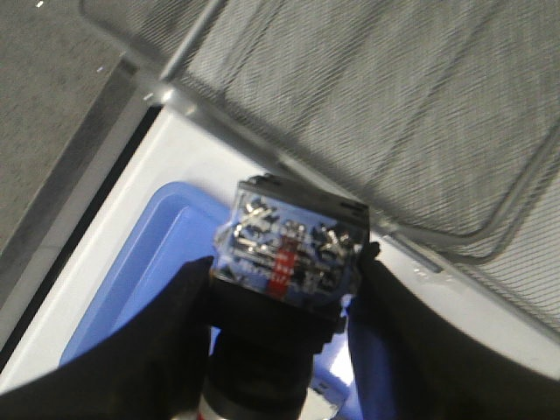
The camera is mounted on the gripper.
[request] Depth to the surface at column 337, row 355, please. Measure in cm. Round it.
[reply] 40
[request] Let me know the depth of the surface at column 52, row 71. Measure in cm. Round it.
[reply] 47
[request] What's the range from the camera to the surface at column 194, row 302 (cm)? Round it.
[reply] 10
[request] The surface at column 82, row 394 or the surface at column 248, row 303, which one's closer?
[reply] surface at column 82, row 394
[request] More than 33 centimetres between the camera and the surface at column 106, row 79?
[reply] Yes
